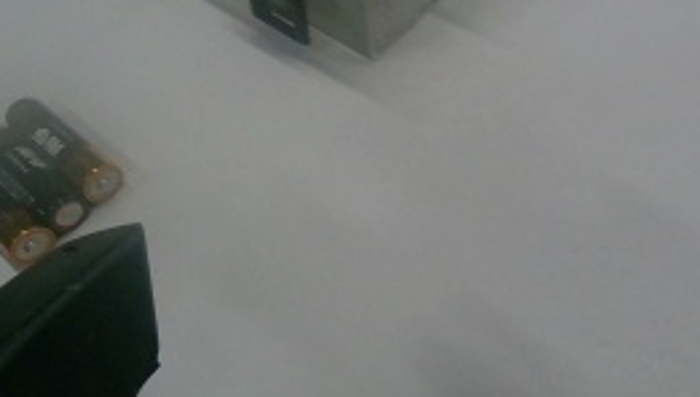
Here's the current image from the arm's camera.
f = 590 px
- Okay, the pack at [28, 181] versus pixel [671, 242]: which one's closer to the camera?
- pixel [671, 242]
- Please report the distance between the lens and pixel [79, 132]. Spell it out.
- nine inches
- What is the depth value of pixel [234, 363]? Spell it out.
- seven inches
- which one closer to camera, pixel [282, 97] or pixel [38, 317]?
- pixel [38, 317]
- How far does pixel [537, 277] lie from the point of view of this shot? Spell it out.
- seven inches
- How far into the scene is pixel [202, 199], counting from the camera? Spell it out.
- eight inches
